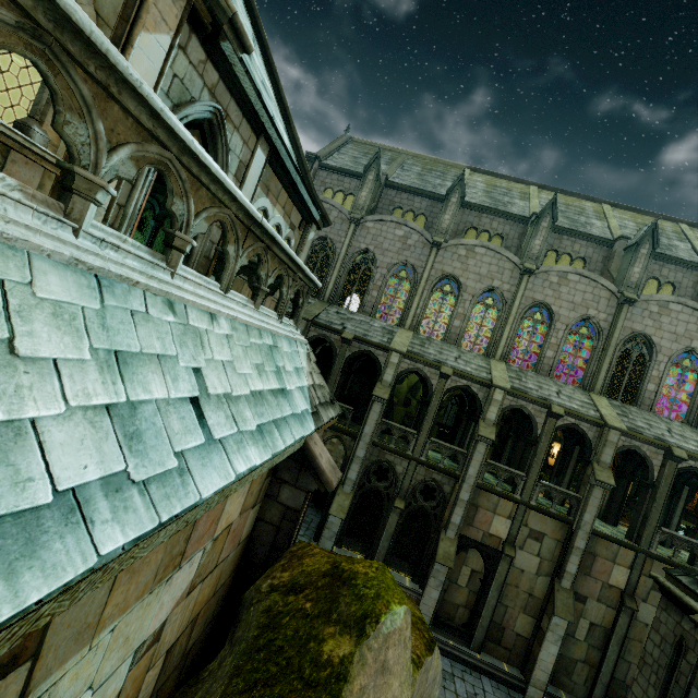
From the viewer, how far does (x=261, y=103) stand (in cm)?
691

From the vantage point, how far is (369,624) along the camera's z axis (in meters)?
3.67

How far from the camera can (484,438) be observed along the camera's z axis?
60.8ft

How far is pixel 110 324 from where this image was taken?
7.67ft

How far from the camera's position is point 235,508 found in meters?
4.48

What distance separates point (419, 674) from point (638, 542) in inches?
783

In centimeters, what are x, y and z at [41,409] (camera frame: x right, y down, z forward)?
(-151, 30, 172)

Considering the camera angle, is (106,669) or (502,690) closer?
(106,669)

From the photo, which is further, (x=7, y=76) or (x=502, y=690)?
(x=502, y=690)

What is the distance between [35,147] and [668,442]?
25769mm

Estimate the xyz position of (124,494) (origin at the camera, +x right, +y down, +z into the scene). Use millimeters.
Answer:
(-1260, 818, 1962)

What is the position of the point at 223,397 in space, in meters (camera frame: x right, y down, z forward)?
(-1.25, 0.48, 3.45)

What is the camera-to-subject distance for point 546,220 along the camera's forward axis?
22578 mm

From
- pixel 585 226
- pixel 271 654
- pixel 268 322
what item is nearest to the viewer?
pixel 271 654

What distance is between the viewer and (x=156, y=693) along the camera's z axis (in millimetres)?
4070

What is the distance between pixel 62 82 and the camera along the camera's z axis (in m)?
2.00

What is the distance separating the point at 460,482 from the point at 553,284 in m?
13.8

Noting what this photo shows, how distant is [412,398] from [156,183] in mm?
29607

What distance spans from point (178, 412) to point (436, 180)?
3181cm

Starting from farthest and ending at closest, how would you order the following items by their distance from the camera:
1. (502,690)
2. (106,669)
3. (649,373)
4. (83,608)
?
1. (649,373)
2. (502,690)
3. (106,669)
4. (83,608)

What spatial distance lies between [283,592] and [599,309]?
2471 cm

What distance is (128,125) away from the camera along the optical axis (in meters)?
2.44

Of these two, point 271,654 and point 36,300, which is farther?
point 271,654
